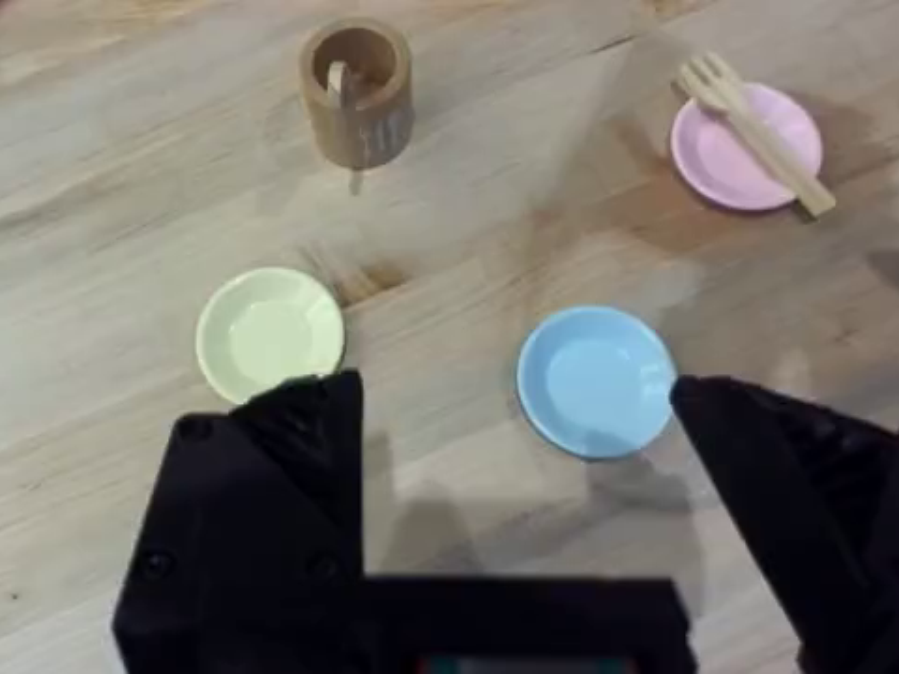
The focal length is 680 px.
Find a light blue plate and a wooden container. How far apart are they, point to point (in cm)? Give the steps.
Light blue plate: pixel (598, 366), depth ≈ 35.4 cm
Wooden container: pixel (360, 118), depth ≈ 35.3 cm
Offset across the image ≈ 17.8 cm
Depth offset = 35.4 − 35.3 = 0.1 cm
Straight-line distance = √(offset across the image² + depth offset²) = √(17.8² + 0.1²) = 17.8 cm
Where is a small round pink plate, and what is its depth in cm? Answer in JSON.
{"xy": [718, 165], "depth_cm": 38.1}
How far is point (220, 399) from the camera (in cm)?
36.7
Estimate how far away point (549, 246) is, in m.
0.379
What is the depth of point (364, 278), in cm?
38.1
